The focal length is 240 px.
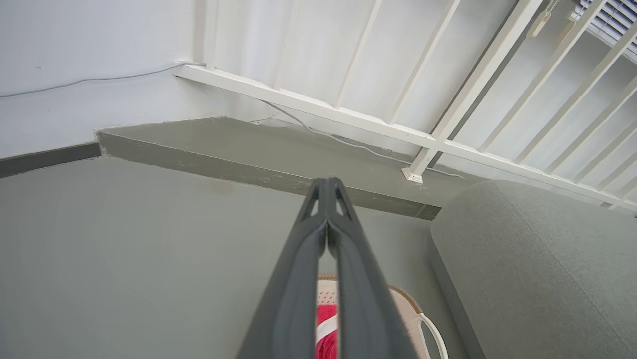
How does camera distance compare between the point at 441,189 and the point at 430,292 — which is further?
the point at 441,189

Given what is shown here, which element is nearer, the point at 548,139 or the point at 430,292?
the point at 430,292

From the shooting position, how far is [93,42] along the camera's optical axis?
491 mm

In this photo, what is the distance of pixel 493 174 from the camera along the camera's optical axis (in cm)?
116.4

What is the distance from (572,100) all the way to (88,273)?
4.621 feet

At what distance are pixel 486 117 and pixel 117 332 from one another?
51.79 inches

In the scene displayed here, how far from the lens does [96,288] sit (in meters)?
0.422

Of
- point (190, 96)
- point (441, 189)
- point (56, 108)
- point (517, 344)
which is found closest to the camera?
point (517, 344)

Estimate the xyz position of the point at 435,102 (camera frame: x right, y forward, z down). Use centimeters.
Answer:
(50.3, 103.2, -29.5)

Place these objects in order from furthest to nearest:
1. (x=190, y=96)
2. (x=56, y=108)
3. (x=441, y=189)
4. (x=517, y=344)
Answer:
(x=441, y=189) → (x=190, y=96) → (x=56, y=108) → (x=517, y=344)

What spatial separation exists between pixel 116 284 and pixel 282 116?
2.395 ft

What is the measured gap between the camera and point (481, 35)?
2.876ft

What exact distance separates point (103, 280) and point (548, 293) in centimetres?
79.0

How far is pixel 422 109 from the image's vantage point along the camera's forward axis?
1049 millimetres

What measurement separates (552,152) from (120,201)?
1578mm

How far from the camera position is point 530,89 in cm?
76.5

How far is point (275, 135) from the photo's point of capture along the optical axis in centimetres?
87.3

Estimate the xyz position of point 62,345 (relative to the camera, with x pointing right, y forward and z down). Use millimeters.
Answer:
(-403, 349, 275)

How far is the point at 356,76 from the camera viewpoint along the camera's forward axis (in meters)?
0.945

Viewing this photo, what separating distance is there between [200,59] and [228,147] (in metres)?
0.255

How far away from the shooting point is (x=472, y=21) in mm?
846

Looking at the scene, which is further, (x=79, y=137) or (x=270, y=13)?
(x=270, y=13)

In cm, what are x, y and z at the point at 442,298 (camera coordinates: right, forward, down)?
(33.2, 63.9, 34.0)
